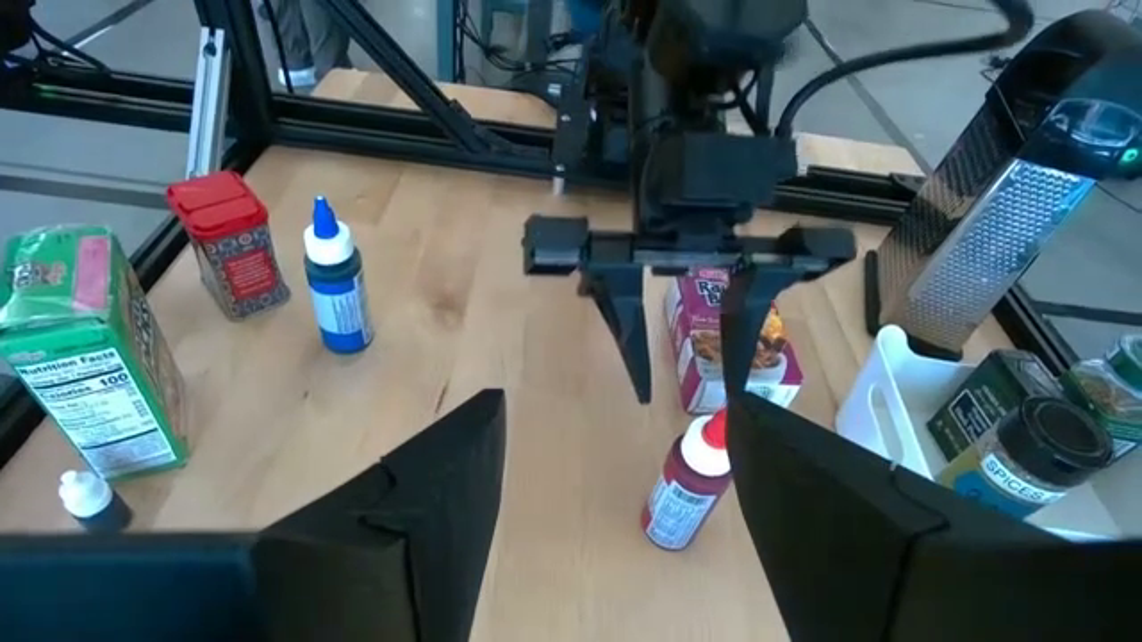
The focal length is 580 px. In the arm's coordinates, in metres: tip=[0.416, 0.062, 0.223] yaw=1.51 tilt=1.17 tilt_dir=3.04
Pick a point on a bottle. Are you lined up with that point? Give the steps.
Bottle: pixel (334, 277)
Spot straight below the gripper: below the picture
Offset right in the picture ≈ -0.142 m
Offset up in the picture ≈ 0.211 m
Picture right, in the arm's axes = (cos(yaw), sin(yaw)) = (cos(1.51), sin(1.51)) = (0.061, 0.998)
Picture up, in the arm's axes = (-sin(yaw), cos(yaw)) = (-0.998, 0.061)
Move = offset right × picture right + offset up × picture up = -0.142 × (0.061, 0.998) + 0.211 × (-0.998, 0.061) = (-0.219, -0.129) m
Goal = tip + move = (0.416, 0.062) + (-0.219, -0.129) = (0.197, -0.067) m
Length of the move = √((-0.219)² + (-0.129)²) = 0.254 m
Lined up (within 0.02 m)? 0.254 ≥ 0.02, so no
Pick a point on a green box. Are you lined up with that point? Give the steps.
Green box: pixel (84, 350)
Spot straight below the gripper: below the picture
Offset right in the picture ≈ -0.218 m
Offset up in the picture ≈ 0.110 m
Picture right, in the arm's axes = (cos(yaw), sin(yaw)) = (cos(1.51), sin(1.51)) = (0.061, 0.998)
Picture up, in the arm's axes = (-sin(yaw), cos(yaw)) = (-0.998, 0.061)
Move = offset right × picture right + offset up × picture up = -0.218 × (0.061, 0.998) + 0.110 × (-0.998, 0.061) = (-0.123, -0.211) m
Goal = tip + move = (0.416, 0.062) + (-0.123, -0.211) = (0.293, -0.149) m
Length of the move = √((-0.123)² + (-0.211)²) = 0.244 m
Lined up (within 0.02 m)? 0.244 ≥ 0.02, so no
